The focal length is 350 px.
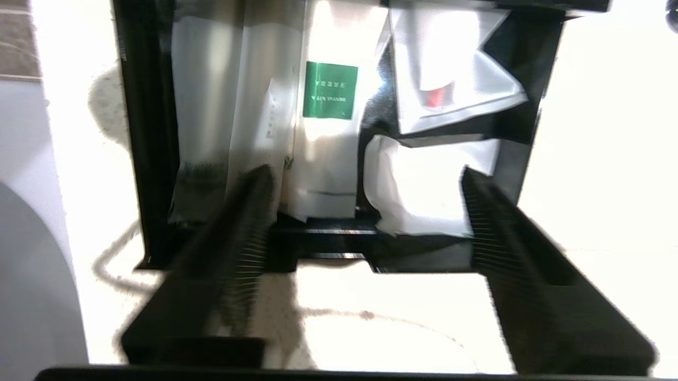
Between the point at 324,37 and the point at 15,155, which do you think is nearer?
the point at 324,37

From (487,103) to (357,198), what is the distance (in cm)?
9.2

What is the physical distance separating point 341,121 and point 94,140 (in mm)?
150

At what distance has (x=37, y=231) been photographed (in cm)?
44.6

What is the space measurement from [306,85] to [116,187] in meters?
0.138

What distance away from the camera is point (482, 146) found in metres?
0.209

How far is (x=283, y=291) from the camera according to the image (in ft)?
0.817

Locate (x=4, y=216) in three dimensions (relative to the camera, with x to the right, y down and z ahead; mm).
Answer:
(-432, 28, 438)

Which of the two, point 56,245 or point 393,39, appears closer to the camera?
point 393,39

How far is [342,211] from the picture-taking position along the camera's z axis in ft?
0.692

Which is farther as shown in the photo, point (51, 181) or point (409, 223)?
point (51, 181)

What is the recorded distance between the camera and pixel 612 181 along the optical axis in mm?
261

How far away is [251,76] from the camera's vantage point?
7.10 inches

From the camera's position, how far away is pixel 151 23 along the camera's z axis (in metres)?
0.161

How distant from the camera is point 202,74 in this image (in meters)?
0.178

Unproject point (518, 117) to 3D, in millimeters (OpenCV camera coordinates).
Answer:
(101, -44, 192)

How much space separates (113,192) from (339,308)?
0.568ft

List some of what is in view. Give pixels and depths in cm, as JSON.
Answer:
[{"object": "wrapped toiletries", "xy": [326, 132], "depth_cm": 19.3}]
